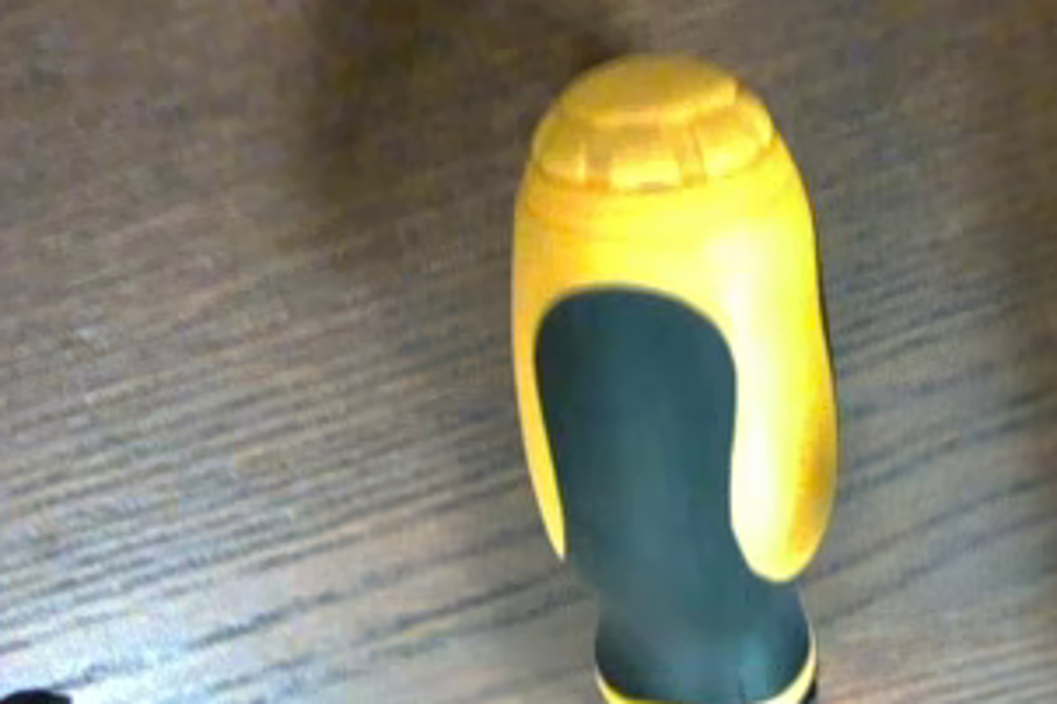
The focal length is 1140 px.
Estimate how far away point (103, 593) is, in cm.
13.4
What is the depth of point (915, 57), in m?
0.118
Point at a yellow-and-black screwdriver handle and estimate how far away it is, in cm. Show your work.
Pixel: (670, 337)
Edge pixels: (523, 419), (832, 381)
Span in pixels = √((832 - 523)² + (419 - 381)²) = 311 px
True span ≈ 2.8 cm
Distance = focal length × true span / span in pixels = 1140 × 2.8 / 311 = 10.3 cm
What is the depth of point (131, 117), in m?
0.114
